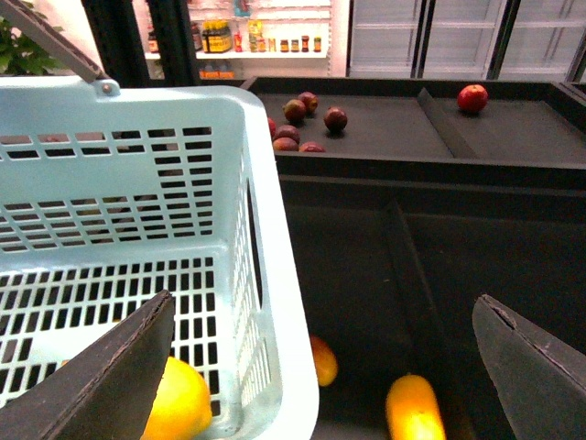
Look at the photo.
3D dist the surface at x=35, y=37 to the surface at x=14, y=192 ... 149 mm.
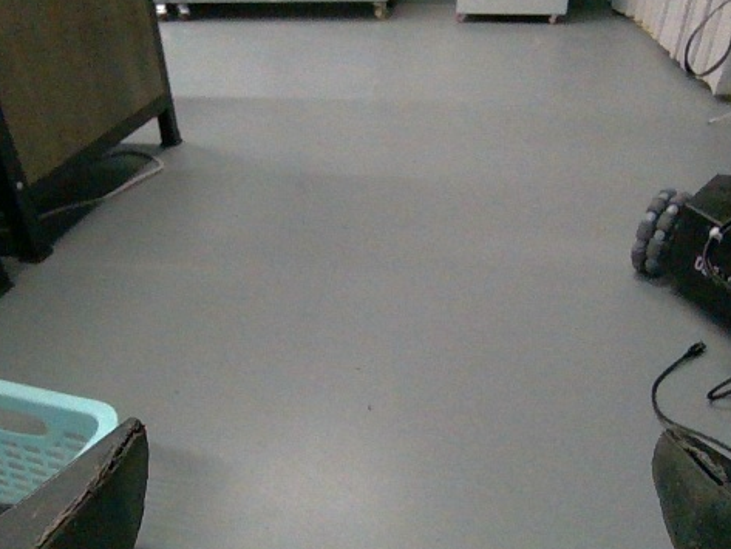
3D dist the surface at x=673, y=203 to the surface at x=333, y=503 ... 761 mm.
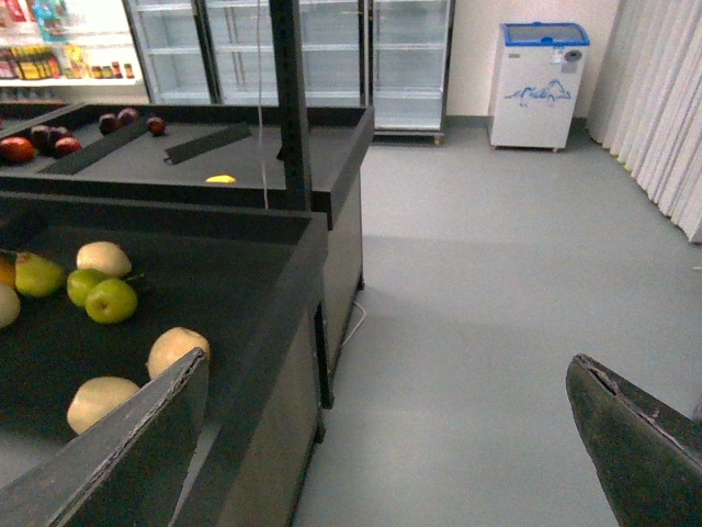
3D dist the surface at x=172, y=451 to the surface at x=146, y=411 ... 12 mm.
